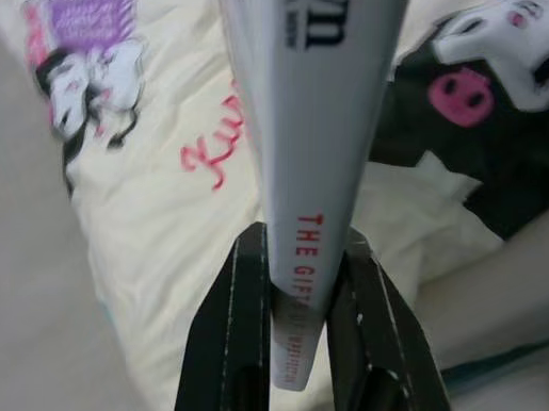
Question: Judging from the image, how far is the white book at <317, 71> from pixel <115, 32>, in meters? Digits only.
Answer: 0.411

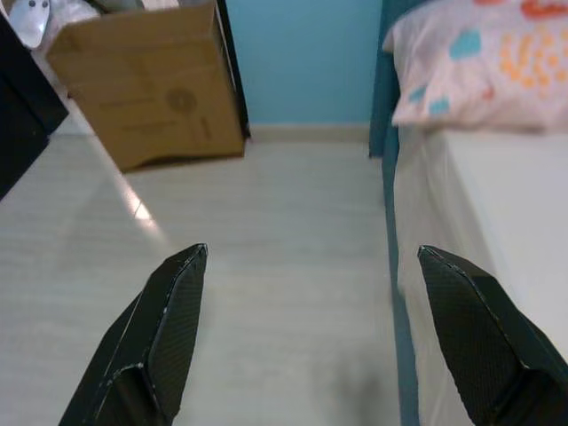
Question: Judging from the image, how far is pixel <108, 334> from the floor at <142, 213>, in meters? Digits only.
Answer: 1.054

